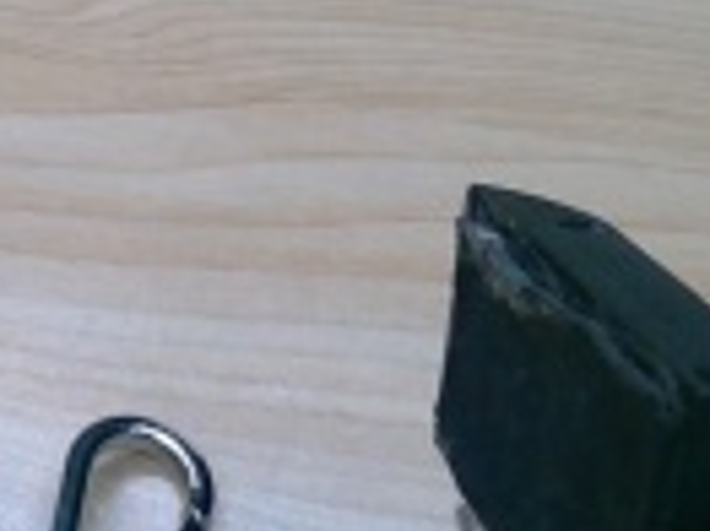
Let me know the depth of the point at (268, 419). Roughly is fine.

About 7 in.

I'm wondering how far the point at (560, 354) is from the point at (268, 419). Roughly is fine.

Somewhere around 4 in.

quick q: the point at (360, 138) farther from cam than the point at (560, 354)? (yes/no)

Yes

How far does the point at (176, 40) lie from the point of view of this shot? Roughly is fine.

9 in or so.

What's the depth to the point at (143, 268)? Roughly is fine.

The depth is 8 in.

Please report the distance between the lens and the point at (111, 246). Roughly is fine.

That's 8 in.

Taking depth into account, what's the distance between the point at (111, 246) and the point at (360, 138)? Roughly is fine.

Roughly 2 in in a straight line.

